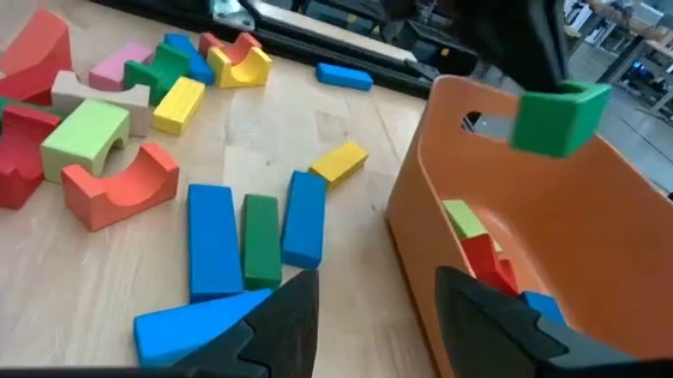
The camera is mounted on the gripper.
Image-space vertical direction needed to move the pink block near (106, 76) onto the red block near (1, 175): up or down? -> Down.
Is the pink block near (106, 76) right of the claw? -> No.
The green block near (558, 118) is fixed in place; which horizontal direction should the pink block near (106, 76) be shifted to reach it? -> Right.
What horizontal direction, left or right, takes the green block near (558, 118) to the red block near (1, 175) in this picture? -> Left.
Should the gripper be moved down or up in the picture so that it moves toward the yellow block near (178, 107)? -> Up.
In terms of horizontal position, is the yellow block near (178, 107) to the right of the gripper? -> No.
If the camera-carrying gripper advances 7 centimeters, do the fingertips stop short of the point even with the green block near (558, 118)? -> Yes.
